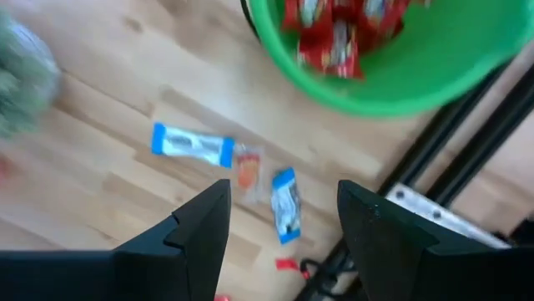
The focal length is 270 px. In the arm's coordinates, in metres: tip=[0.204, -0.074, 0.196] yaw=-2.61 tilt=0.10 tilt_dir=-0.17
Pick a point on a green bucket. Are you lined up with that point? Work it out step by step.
Green bucket: pixel (392, 68)
Going straight down, the gripper lands at: (290, 112)
Gap right in the image: about 0.082 m
Gap up in the image: about 0.049 m
Image right, in the arm's axes = (cos(yaw), sin(yaw)) = (cos(-2.61), sin(-2.61)) = (-0.862, -0.507)
Image up, in the arm's axes = (-sin(yaw), cos(yaw)) = (0.507, -0.862)
Move = gap right * image right + gap up * image up = 0.082 * (-0.862, -0.507) + 0.049 * (0.507, -0.862) = (-0.046, -0.084) m
Target = tip + move = (0.204, -0.074) + (-0.046, -0.084) = (0.158, -0.158) m
Length of the move = sqrt((-0.046)^2 + (-0.084)^2) = 0.096 m
Lined up (within 0.02 m)? 0.096 >= 0.02, so no
